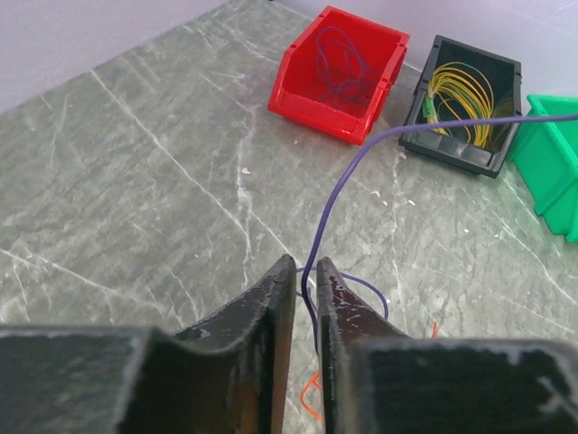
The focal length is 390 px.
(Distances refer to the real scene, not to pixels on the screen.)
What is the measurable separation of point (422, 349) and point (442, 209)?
1.417 feet

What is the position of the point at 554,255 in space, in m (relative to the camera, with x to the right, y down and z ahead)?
(0.296, 0.043, 0.407)

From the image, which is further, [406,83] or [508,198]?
[406,83]

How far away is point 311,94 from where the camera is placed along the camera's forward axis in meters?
0.523

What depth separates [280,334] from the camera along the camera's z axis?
0.337 ft

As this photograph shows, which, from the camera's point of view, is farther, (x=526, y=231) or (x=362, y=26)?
(x=362, y=26)

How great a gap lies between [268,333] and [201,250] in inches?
11.82

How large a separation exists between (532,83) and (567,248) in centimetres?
29.1

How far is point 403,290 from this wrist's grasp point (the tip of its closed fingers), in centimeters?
24.5

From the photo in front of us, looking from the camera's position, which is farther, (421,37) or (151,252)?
(421,37)

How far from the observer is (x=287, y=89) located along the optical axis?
465mm

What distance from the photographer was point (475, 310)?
35.9 centimetres

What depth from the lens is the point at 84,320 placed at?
324 millimetres

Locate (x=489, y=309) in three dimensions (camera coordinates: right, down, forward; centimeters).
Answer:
(19.4, 9.0, 36.1)

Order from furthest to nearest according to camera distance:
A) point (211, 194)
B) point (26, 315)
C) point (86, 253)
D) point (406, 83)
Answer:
point (406, 83)
point (211, 194)
point (86, 253)
point (26, 315)

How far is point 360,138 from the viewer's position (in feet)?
1.435

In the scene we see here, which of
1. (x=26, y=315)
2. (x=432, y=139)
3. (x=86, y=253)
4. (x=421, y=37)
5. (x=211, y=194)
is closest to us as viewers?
(x=26, y=315)

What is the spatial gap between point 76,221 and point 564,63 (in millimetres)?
655

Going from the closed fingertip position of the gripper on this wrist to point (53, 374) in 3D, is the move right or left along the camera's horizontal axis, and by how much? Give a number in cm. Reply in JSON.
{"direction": "left", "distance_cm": 2.6}

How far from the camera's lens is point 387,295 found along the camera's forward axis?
1.184ft

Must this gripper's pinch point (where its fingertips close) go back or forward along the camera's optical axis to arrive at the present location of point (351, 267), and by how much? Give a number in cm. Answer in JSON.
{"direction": "forward", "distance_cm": 22.6}

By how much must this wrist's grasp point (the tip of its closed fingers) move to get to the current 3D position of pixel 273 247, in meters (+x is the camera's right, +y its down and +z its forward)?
(-0.021, 0.011, 0.231)

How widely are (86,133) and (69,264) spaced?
0.542ft

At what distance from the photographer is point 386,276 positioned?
0.373 m

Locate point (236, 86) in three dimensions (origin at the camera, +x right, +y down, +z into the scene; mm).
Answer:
(-68, -173, 523)

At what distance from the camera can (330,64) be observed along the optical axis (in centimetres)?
52.6

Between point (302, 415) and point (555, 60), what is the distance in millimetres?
584
